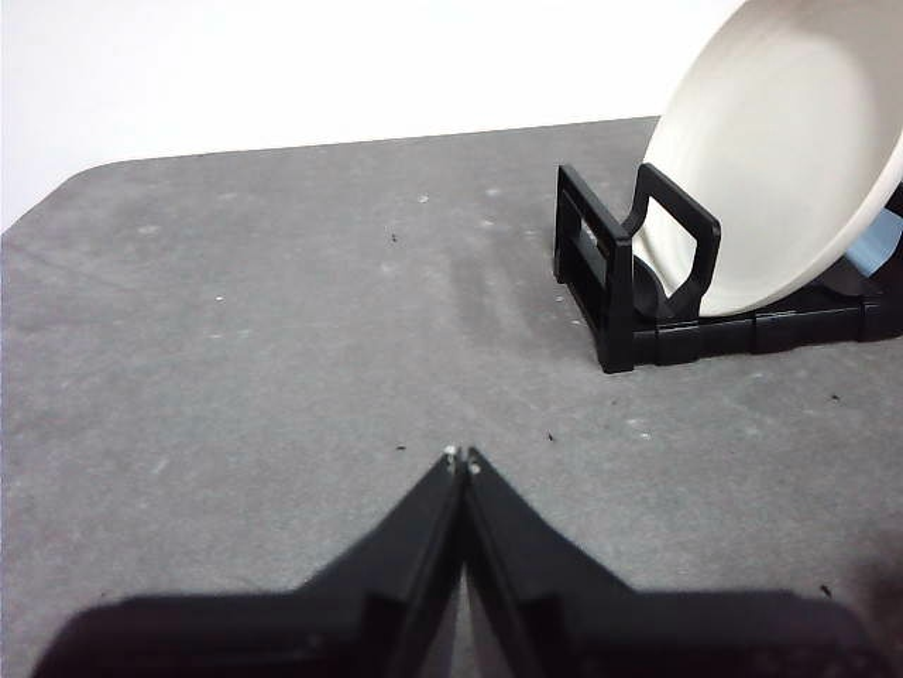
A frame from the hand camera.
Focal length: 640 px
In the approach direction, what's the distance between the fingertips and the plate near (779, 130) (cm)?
Approximately 28 cm.
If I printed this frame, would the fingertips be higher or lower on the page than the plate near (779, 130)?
Lower.
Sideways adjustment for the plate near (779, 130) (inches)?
7 in to the right.
